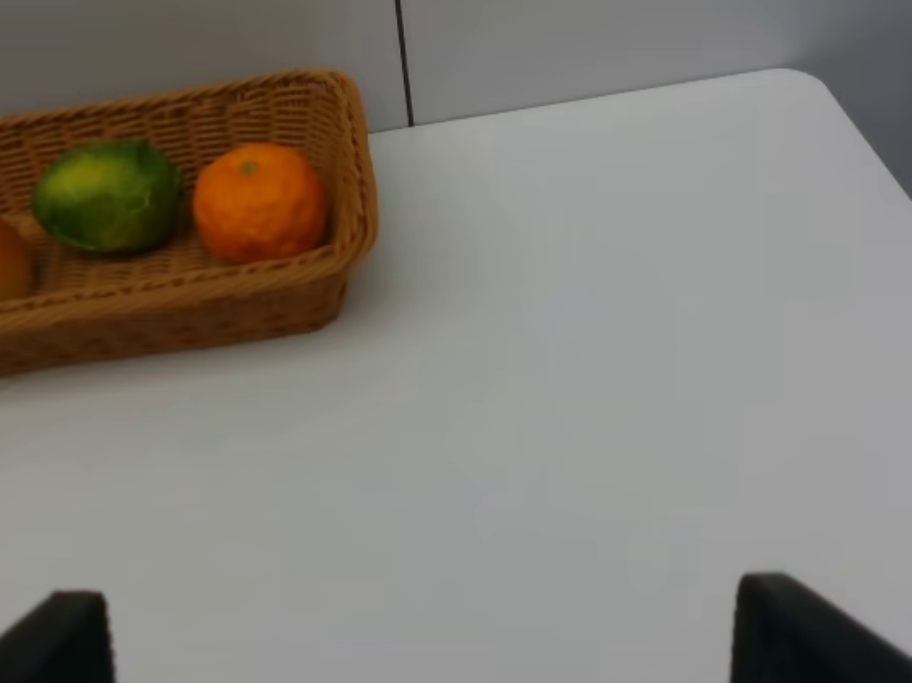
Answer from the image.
Q1. what's the forward distance to the tan basket at [113, 319] from the fingertips along the approach axis
(in millimeters) Roughly is fine.
A1. 389

Q2. Lateral offset, tool tip to the tan basket at [113, 319]? (in millimeters) Roughly is fine. Positive means right.
A2. -145

